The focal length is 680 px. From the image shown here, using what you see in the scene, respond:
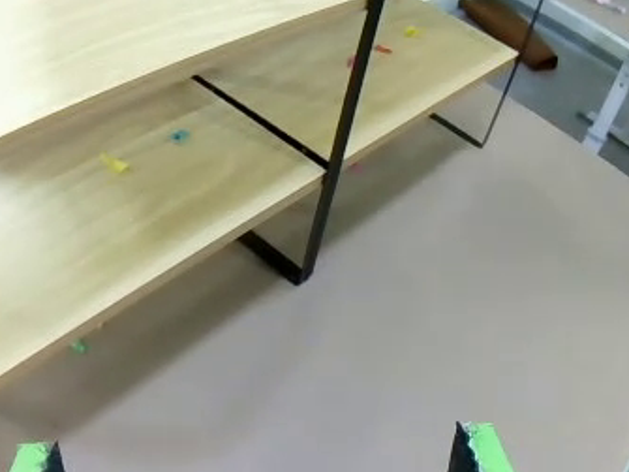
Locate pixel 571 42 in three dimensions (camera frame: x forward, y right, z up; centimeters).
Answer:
(318.3, 130.2, 97.9)

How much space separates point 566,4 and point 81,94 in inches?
65.39

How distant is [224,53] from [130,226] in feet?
0.598

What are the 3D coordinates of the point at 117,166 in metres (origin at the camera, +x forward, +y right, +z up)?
(0.574, -0.171, 0.062)

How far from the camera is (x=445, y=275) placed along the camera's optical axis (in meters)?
0.784

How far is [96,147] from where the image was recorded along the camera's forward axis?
587 mm

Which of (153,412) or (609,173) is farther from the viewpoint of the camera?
(609,173)

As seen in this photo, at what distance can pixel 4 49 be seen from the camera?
1.204 feet

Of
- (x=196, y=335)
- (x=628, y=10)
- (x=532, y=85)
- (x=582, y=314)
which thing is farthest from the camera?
(x=532, y=85)

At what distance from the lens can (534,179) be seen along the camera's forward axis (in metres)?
0.958

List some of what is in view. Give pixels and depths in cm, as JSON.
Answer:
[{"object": "shelves", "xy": [128, 46], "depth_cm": 38.8}]

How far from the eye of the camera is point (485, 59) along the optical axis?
84.1 centimetres

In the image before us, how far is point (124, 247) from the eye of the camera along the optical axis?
0.512 meters

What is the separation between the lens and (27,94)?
1.118ft

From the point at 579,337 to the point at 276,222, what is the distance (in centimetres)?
38.2

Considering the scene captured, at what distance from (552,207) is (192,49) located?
66.8 cm

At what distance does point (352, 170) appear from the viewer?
0.884m

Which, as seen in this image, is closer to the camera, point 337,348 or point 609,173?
point 337,348
